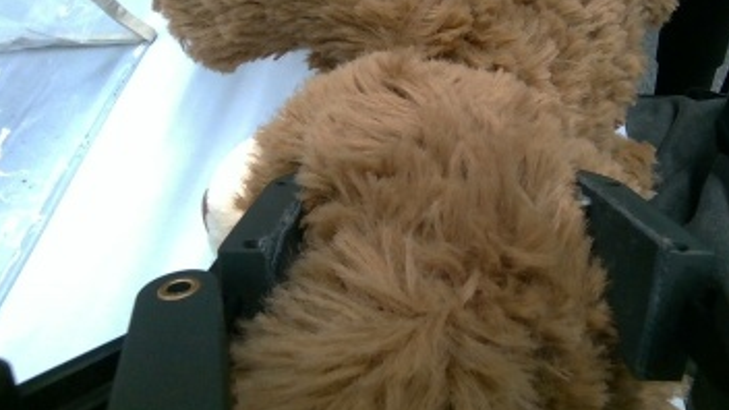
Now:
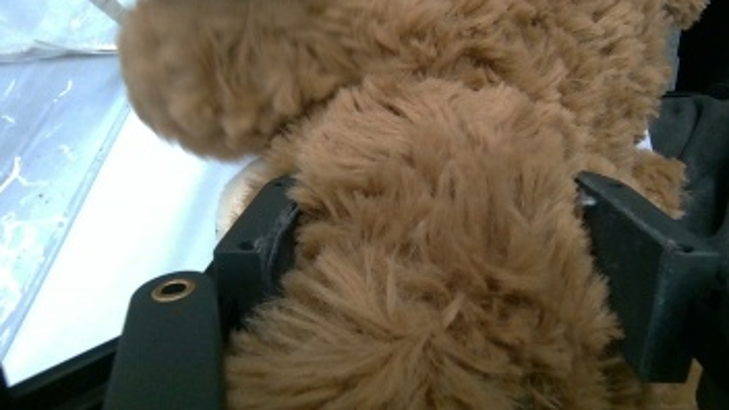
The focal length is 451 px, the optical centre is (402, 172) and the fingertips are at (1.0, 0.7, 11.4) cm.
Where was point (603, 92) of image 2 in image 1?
[590, 73]
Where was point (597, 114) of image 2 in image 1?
[583, 93]
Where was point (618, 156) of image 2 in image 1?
[600, 137]
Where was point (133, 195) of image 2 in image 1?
[117, 183]
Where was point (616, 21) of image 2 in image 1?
[601, 8]
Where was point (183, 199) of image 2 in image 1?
[168, 186]
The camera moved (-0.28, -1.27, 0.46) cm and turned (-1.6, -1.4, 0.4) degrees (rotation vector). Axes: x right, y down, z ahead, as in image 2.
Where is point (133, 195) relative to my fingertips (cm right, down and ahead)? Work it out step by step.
Same point in image 1: (117, 183)
Lens distortion: small
Without the rotation = (117, 183) rotated by (1.6, 1.4, -0.4) degrees = (132, 172)
Shift in y = 172 - 195 = -23 px
Pixels from centre = 172 - 172 = 0 px
Depth = (focal length × move down - pixels from centre × move ahead) / shift = (451 × (-1.27) - 0 × 0.46) / (-23) = (-572.77 - 0) / (-23) = -572.77 / (-23) = 24.9 cm
Right of the camera ≈ -15.0 cm
Down from the camera ≈ 1.3 cm
From the fingertips = (right, down, depth) - fingertips = (-15.0, 1.3, 24.9) - (1.0, 0.7, 11.4) = (-16.0, 0.6, 13.5) cm
Is that point where the fingertips would close? no
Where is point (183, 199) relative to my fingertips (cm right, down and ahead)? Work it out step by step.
Same point in image 1: (168, 186)
Lens distortion: small
Without the rotation = (168, 186) rotated by (1.6, 1.4, -0.4) degrees = (182, 175)
Shift in y = 175 - 199 = -24 px
Pixels from centre = 175 - 172 = 3 px
Depth = (focal length × move down - pixels from centre × move ahead) / shift = (451 × (-1.27) - 3 × 0.46) / (-24) = (-572.77 - 1.38) / (-24) = -574.15 / (-24) = 23.9 cm
Right of the camera = (x - centre x) × depth / focal length = (183 - 402) × 23.9 / 451 = -11.6 cm
Down from the camera = (y - centre y) × depth / focal length = (199 - 172) × 23.9 / 451 = 1.4 cm
From the fingertips = (right, down, depth) - fingertips = (-11.6, 1.4, 23.9) - (1.0, 0.7, 11.4) = (-12.6, 0.7, 12.5) cm
Is that point where the fingertips would close? no
